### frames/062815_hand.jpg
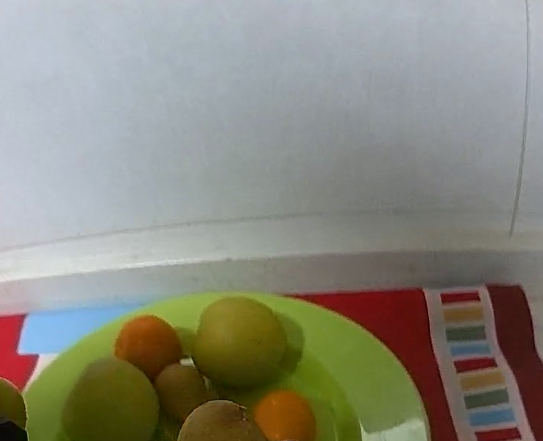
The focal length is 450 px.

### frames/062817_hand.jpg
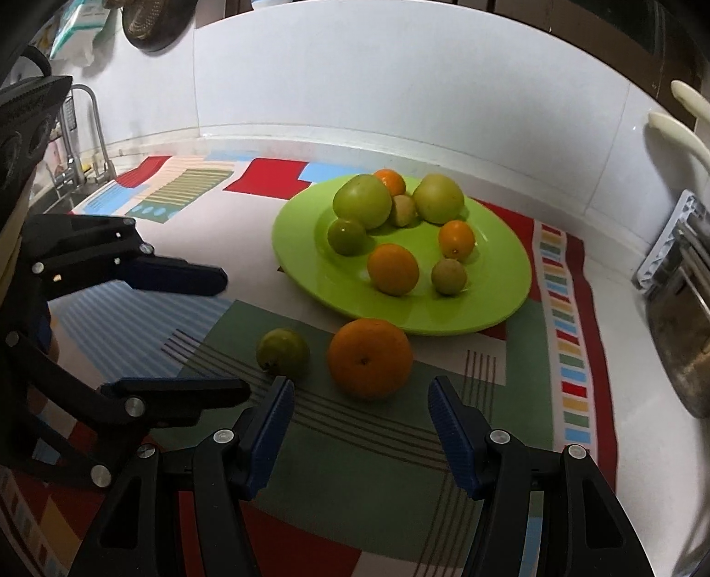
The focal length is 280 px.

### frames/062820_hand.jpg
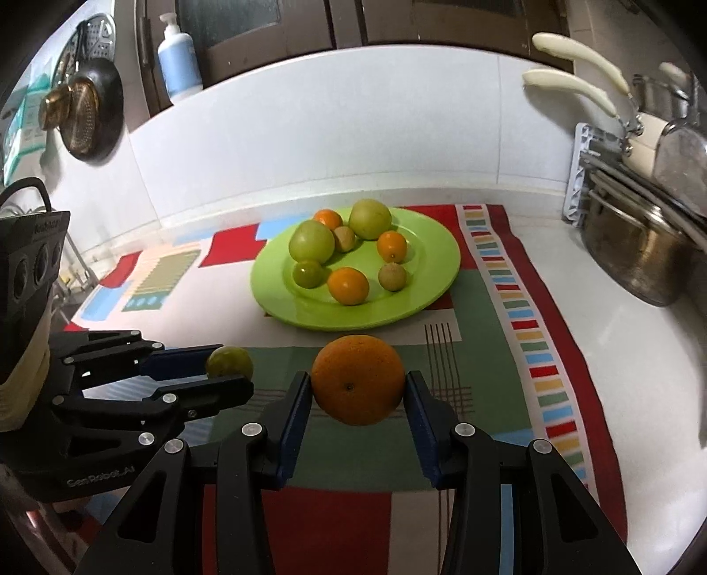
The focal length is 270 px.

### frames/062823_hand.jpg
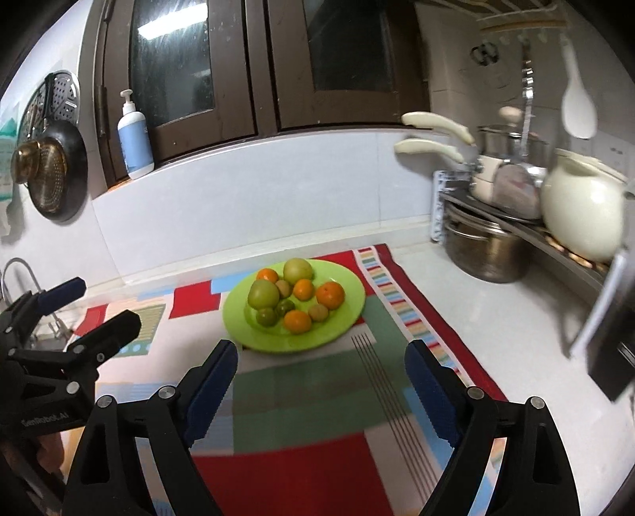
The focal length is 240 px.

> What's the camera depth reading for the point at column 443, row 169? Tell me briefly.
Looks like 46.2 centimeters.
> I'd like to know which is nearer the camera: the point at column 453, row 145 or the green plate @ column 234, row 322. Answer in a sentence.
I'd say the green plate @ column 234, row 322.
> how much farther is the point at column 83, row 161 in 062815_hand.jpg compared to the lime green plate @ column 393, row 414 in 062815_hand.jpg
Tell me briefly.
About 8.4 centimeters.
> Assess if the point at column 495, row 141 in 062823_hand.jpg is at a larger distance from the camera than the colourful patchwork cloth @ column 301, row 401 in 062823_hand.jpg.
Yes
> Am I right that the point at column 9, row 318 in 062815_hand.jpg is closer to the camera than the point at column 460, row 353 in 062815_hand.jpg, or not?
No
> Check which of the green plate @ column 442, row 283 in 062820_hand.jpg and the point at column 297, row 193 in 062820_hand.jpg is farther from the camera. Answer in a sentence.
The point at column 297, row 193 in 062820_hand.jpg sits farther back.
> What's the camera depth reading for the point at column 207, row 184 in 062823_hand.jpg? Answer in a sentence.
The camera is 38.2 centimeters from the point at column 207, row 184 in 062823_hand.jpg.
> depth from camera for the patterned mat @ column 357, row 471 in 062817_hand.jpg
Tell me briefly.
Maybe 11.5 centimeters.
